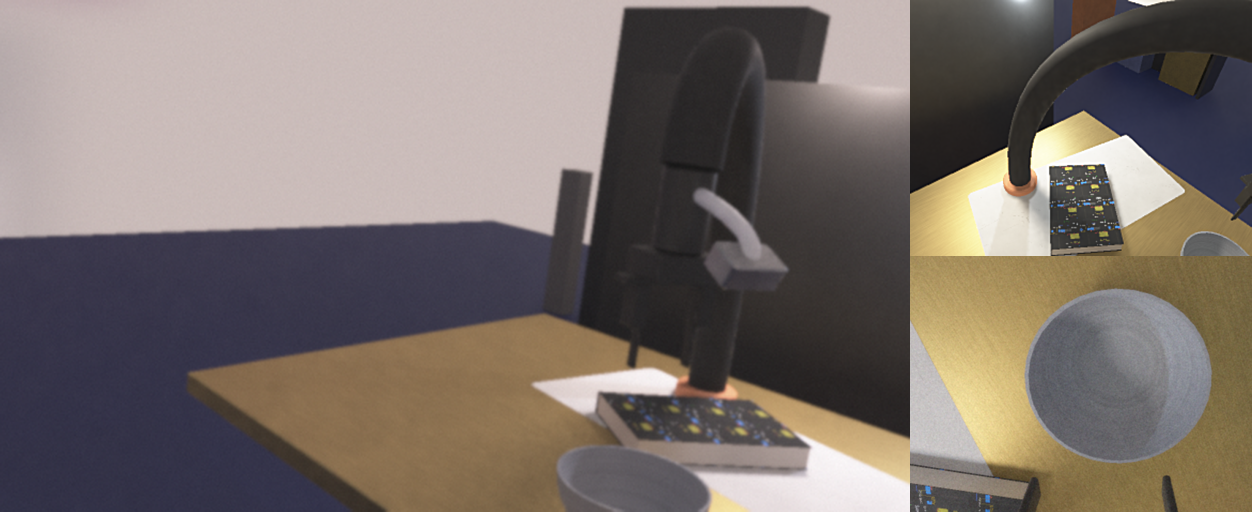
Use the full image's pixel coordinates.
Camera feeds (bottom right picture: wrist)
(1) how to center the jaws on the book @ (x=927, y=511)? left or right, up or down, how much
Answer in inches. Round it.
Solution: I'd say 8 inches left and 7 inches down.
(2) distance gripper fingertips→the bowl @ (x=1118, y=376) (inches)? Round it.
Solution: roughly 7 inches
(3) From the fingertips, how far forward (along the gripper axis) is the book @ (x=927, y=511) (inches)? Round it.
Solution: 6 inches in the pointing direction.
